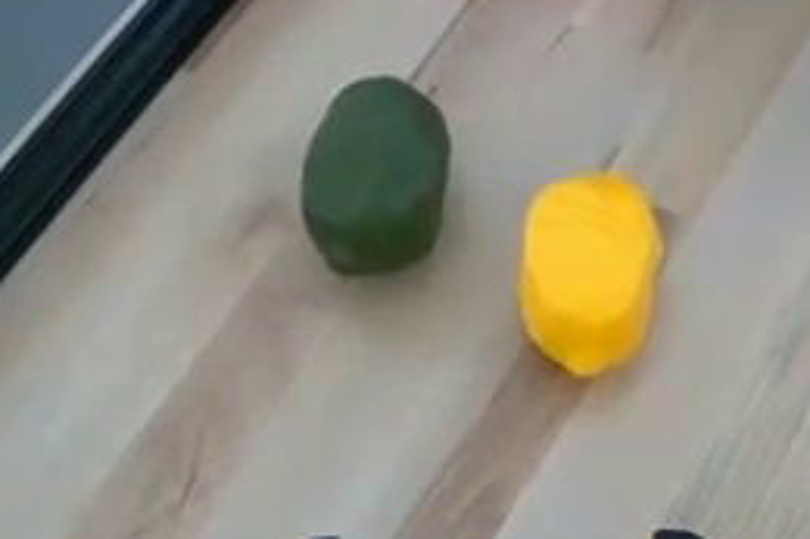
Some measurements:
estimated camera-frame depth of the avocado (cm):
34.7
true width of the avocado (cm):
5.0
